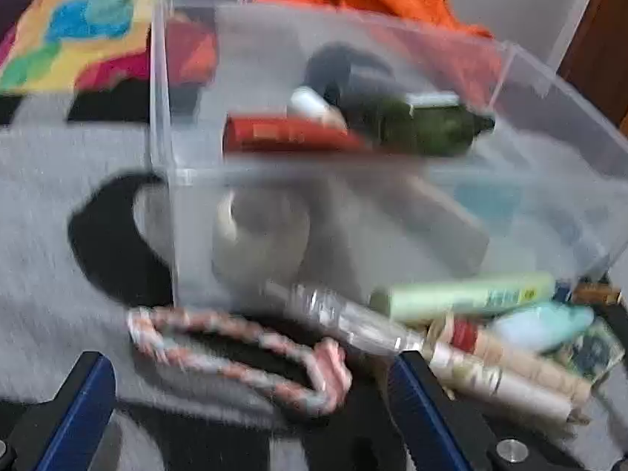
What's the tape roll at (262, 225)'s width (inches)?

1.2 in

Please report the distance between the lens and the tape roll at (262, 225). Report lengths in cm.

14.0 cm

